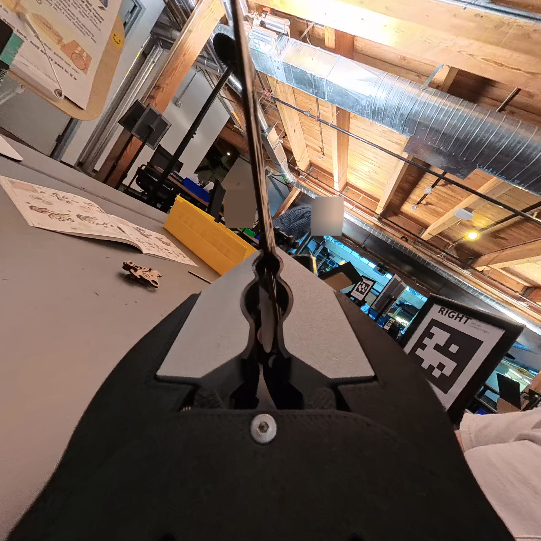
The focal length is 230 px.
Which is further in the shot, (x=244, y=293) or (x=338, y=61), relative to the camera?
(x=338, y=61)

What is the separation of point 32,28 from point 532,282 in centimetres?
754.2

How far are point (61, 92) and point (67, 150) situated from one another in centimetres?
417.3

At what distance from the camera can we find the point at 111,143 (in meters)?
3.914

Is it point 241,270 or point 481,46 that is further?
point 481,46

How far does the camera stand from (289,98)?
170.33 inches

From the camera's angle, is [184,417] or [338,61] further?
[338,61]

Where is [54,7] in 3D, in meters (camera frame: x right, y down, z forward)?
(-0.342, -0.417, 0.360)

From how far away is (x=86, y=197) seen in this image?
469 millimetres

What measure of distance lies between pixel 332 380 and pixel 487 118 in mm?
2860

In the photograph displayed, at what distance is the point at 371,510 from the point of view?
40 millimetres

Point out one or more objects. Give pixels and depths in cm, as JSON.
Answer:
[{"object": "sheet", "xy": [248, 117], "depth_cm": 10.3}, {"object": "dark splinter", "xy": [199, 276], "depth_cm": 47.8}, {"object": "open instruction booklet", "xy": [88, 216], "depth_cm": 35.2}, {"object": "yellow bin", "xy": [208, 234], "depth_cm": 61.5}, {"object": "grey table", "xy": [58, 322], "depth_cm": 17.5}]

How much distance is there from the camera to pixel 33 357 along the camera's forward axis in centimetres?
14.2

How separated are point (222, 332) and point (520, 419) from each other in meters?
0.403

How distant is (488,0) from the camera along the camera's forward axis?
1617 millimetres

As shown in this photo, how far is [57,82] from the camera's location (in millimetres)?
379

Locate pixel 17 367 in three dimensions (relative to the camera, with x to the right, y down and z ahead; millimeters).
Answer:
(-147, 56, 132)

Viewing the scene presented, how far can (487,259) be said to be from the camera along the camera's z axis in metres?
4.774
